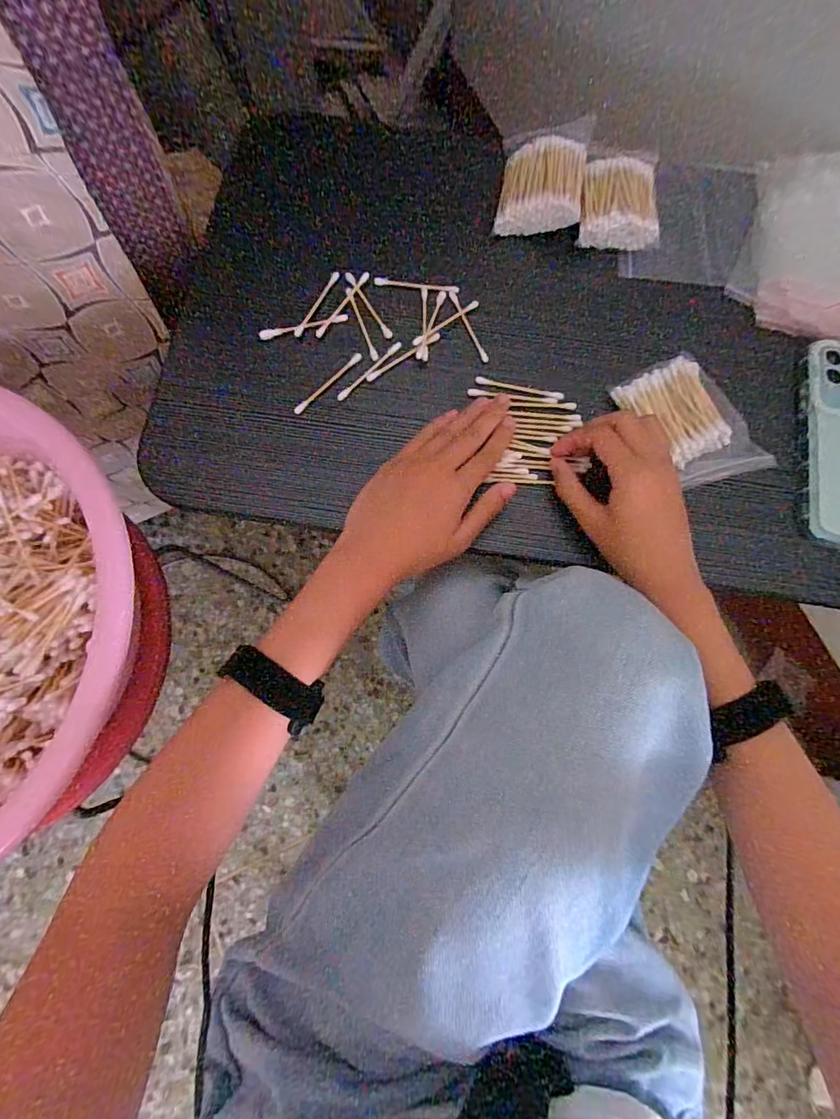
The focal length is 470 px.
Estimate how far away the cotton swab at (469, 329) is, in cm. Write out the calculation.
Opposite edges: (454, 287), (488, 362)
True span ≈ 6.7 cm
Apparent span = √((488 - 454)² + (362 - 287)²) = 82 px
Depth = focal length · true span / apparent span = 470 · 6.7 / 82 = 38.4 cm
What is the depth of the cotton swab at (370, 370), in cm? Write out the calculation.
Opposite edges: (337, 400), (401, 342)
True span ≈ 6.8 cm
Apparent span = √((401 - 337)² + (400 - 342)²) = 86 px
Depth = focal length · true span / apparent span = 470 · 6.8 / 86 = 37.2 cm
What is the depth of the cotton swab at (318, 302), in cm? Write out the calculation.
Opposite edges: (339, 272), (295, 337)
True span ≈ 6.3 cm
Apparent span = √((339 - 295)² + (337 - 272)²) = 78 px
Depth = focal length · true span / apparent span = 470 · 6.3 / 78 = 38.0 cm
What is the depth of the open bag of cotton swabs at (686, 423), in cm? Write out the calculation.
Opposite edges: (610, 391), (775, 465)
True span ≈ 13.7 cm
Apparent span = √((775 - 610)² + (465 - 391)²) = 181 px
Depth = focal length · true span / apparent span = 470 · 13.7 / 181 = 35.6 cm
